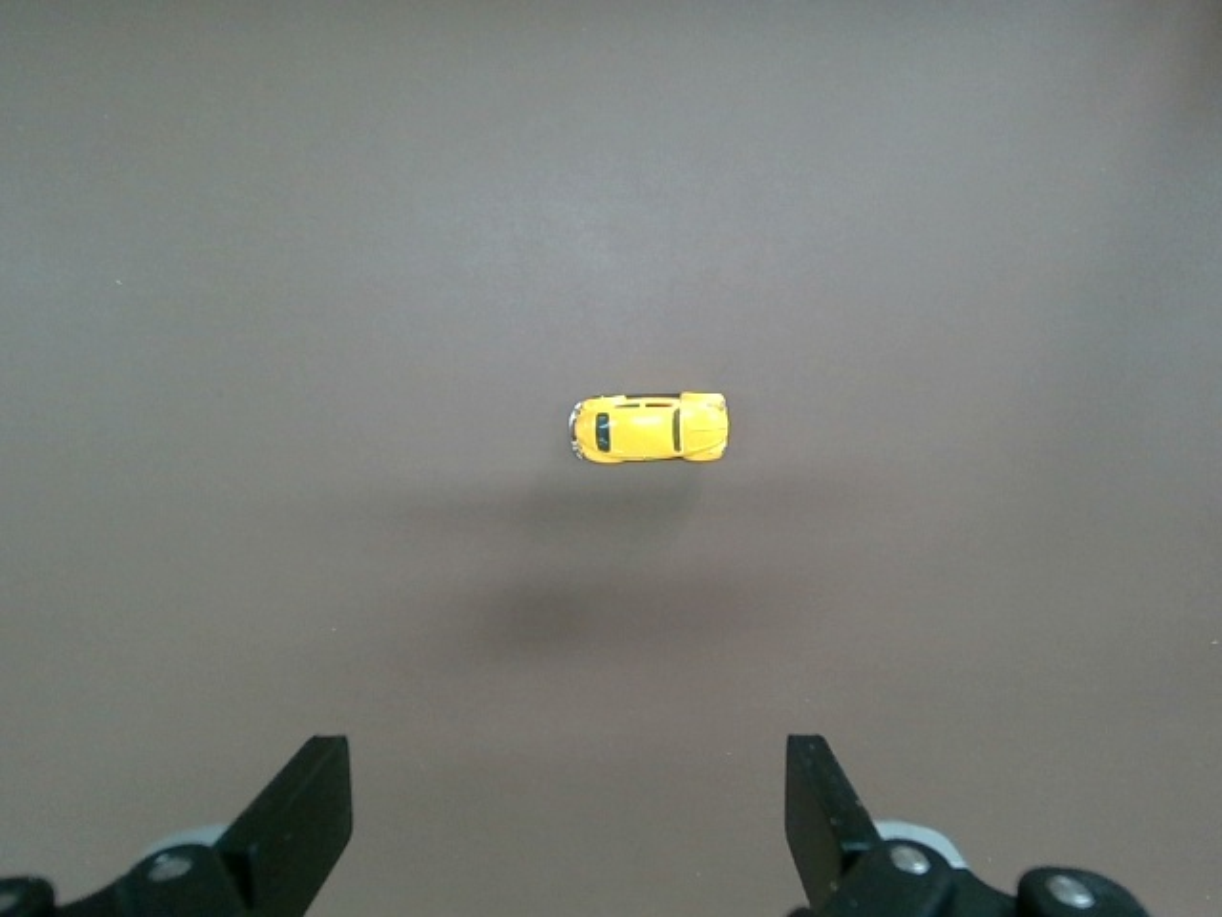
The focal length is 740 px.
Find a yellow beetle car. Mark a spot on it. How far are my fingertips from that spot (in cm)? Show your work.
Where the fingertips would meet: at (570, 746), depth: about 16.4 cm
Yellow beetle car: at (613, 428), depth: about 49.3 cm
Ahead = object depth - fingertip depth = 49.3 - 16.4 = 32.9 cm
Right of the fingertips: about 0.8 cm
Down from the fingertips: about -8.7 cm
Total distance = sqrt(ahead^2 + right^2 + down^2) = sqrt(32.9^2 + 0.8^2 + (-8.7)^2) = 34.0 cm
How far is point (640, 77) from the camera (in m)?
0.489
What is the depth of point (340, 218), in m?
0.498
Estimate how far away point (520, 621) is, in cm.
54.8
